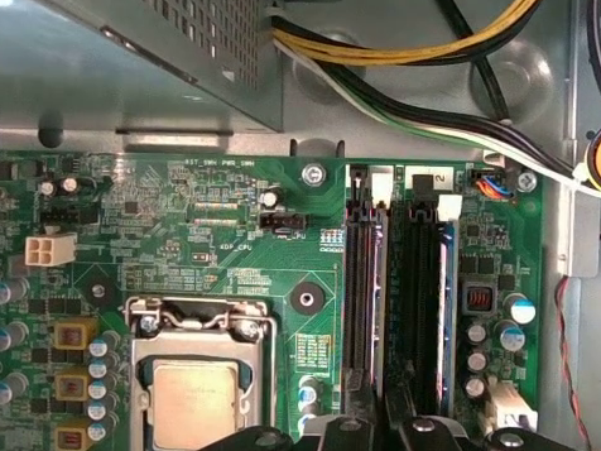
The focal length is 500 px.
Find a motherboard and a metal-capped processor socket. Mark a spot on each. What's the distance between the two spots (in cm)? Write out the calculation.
Motherboard: pixel (145, 307), depth ≈ 17.3 cm
Metal-capped processor socket: pixel (192, 414), depth ≈ 17.1 cm
Offset in the image plane ≈ 4.0 cm
Depth offset = 17.3 − 17.1 = 0.2 cm
Straight-line distance = √(offset in the image plane² + depth offset²) = √(4.0² + 0.2²) = 4.0 cm
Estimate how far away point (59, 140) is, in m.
0.185
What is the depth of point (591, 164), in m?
0.147
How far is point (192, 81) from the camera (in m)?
0.093
